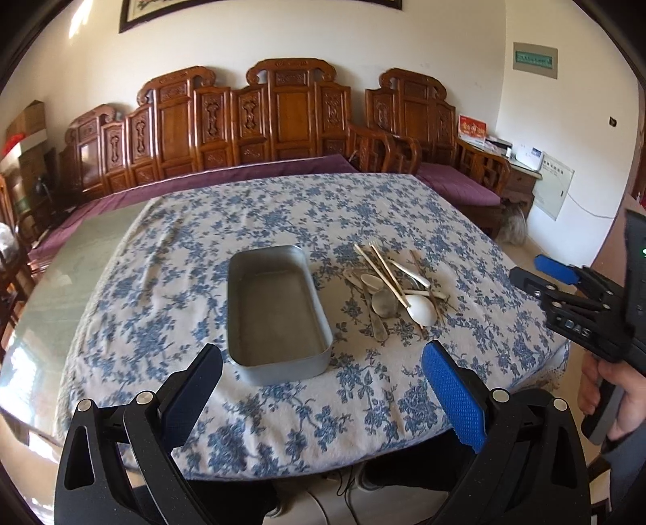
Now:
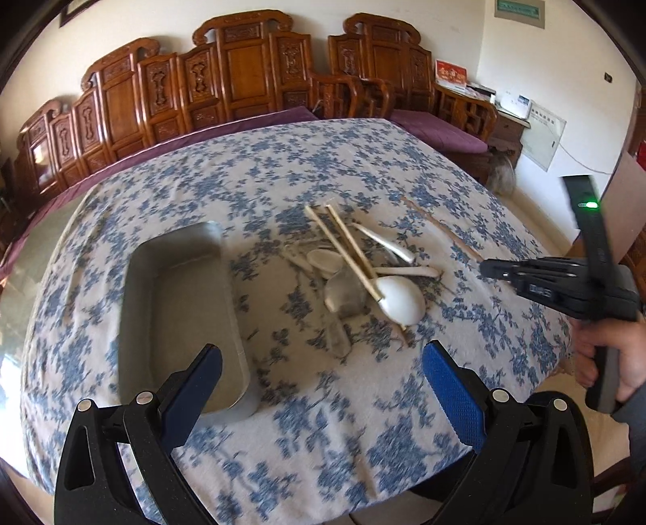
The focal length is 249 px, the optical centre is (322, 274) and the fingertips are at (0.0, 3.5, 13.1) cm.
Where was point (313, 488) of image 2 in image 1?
[362, 424]
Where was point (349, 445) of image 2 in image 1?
[386, 395]
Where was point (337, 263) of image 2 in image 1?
[379, 284]
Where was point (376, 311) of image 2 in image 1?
[404, 315]
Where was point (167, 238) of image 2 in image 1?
[259, 253]
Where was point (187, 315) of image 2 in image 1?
[272, 309]
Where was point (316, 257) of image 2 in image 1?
[365, 279]
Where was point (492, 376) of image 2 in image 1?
[482, 365]
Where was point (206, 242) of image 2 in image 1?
[290, 261]
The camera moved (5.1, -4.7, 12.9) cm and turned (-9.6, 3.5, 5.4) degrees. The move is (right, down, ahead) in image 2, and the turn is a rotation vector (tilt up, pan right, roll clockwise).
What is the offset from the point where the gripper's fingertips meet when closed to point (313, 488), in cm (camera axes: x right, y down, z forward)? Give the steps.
Match in image 1: (362, 424)
Lens distortion: too large to triangulate
Depth ≈ 14.7 cm
Right of the camera ≈ -0.7 cm
Down from the camera ≈ 17.4 cm
Offset = (right, down, depth) − fingertips = (-0.7, 17.4, 14.7) − (0.0, 3.5, 13.1) = (-0.7, 13.9, 1.6) cm
Would closing now pinch that exact spot? no
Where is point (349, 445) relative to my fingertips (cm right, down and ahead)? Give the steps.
Match in image 1: (386, 395)
Lens distortion: too large to triangulate
Depth ≈ 17.1 cm
Right of the camera ≈ 2.3 cm
Down from the camera ≈ 14.2 cm
Offset = (right, down, depth) − fingertips = (2.3, 14.2, 17.1) − (0.0, 3.5, 13.1) = (2.3, 10.7, 4.0) cm
Would closing now pinch that exact spot? no
